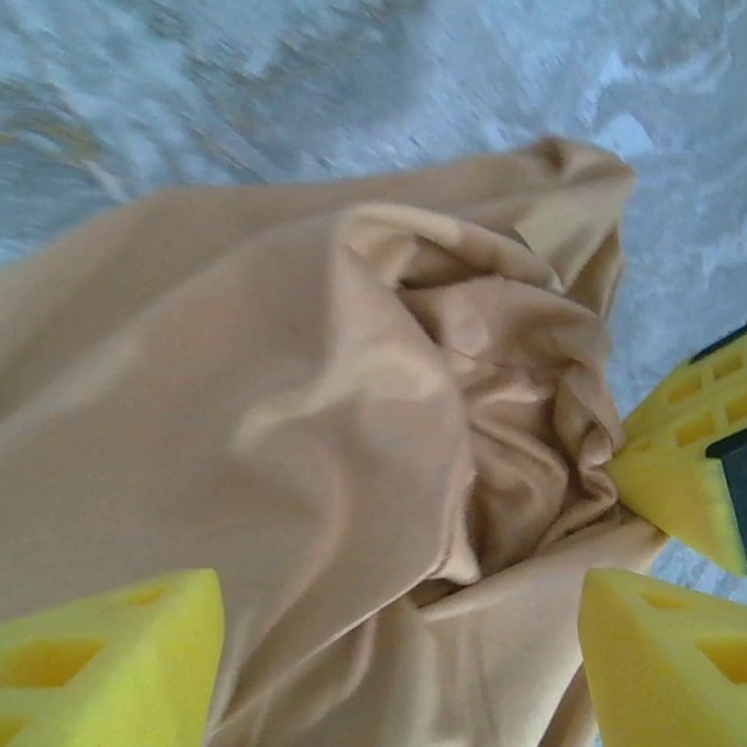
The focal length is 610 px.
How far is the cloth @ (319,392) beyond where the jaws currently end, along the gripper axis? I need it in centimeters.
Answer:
5.2
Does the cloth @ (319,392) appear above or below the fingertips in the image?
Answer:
above
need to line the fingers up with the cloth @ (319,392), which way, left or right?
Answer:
left
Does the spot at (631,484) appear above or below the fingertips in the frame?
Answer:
above
